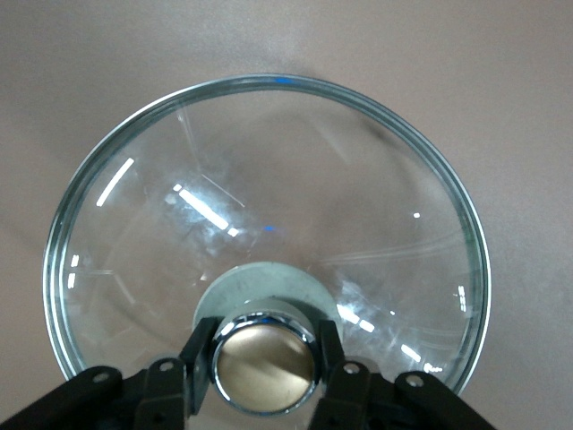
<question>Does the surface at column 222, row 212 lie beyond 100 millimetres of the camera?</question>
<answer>Yes.</answer>
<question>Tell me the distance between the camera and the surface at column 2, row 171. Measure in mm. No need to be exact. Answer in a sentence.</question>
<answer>The camera is separated from the surface at column 2, row 171 by 268 millimetres.</answer>
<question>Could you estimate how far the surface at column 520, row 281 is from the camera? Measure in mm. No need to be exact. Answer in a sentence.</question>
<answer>The distance from the camera to the surface at column 520, row 281 comes out to 241 millimetres.</answer>
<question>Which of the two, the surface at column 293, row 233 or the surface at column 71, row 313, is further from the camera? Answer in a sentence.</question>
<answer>Between the surface at column 293, row 233 and the surface at column 71, row 313, the one lying at greater depth is the surface at column 293, row 233.</answer>
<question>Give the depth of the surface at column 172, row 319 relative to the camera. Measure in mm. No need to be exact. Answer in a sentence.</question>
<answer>Seen from the camera, the surface at column 172, row 319 lies at a depth of 234 millimetres.</answer>
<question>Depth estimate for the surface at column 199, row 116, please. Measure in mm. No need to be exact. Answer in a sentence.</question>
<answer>Along the camera's viewing axis, the surface at column 199, row 116 is 206 millimetres out.</answer>
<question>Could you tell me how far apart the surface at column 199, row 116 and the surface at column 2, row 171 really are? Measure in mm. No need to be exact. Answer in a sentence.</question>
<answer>The vector from the surface at column 199, row 116 to the surface at column 2, row 171 has a length of 183 millimetres.</answer>
